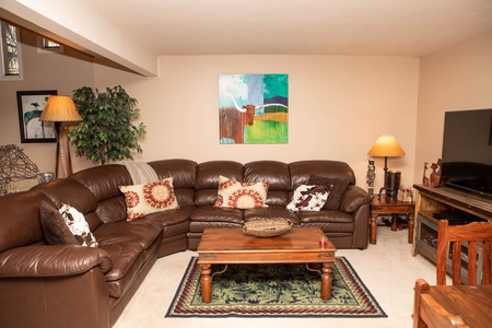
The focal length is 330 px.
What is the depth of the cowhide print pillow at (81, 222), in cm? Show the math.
Edges: (66, 204), (89, 246)
True size ≈ 37.3 cm
Size in the image = √((89 − 66)² + (246 − 204)²) = 48 px
Distance from the camera = focal length × true size ÷ size in the image = 330 × 37.3 ÷ 48 = 256.4 cm
